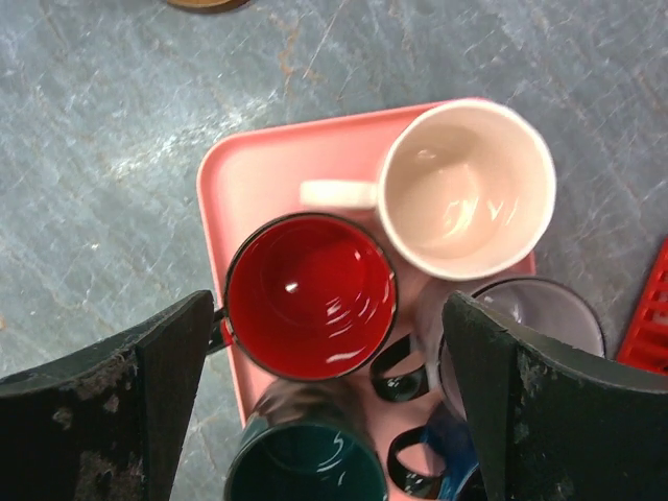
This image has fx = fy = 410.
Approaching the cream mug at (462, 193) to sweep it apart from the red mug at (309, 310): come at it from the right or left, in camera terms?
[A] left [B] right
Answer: A
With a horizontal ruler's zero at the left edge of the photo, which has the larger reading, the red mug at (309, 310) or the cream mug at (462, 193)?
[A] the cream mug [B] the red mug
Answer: A
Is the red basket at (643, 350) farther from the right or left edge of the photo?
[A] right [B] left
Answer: B
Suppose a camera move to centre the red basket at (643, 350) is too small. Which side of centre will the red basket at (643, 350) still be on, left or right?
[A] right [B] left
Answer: A
